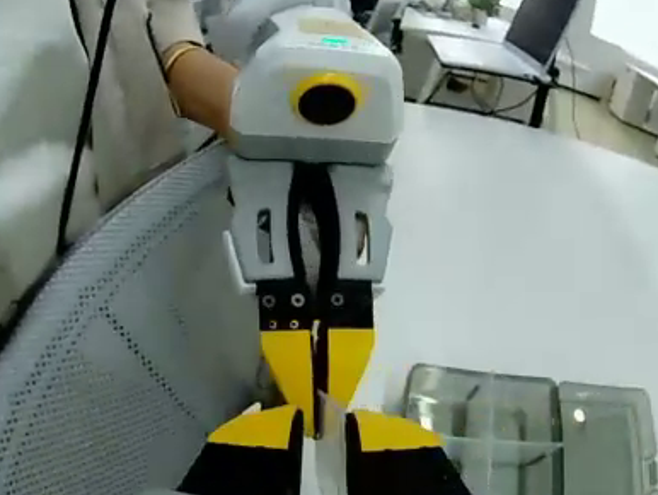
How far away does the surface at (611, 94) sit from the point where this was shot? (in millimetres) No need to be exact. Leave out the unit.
3248
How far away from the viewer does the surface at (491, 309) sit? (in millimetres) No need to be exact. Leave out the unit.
322
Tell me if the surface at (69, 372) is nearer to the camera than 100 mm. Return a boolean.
False
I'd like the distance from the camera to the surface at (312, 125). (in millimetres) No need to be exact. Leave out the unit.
144
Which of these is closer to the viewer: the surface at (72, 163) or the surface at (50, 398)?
surface at (50, 398)
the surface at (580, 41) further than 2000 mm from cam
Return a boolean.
True
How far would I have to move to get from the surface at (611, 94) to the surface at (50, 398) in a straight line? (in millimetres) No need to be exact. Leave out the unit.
5275
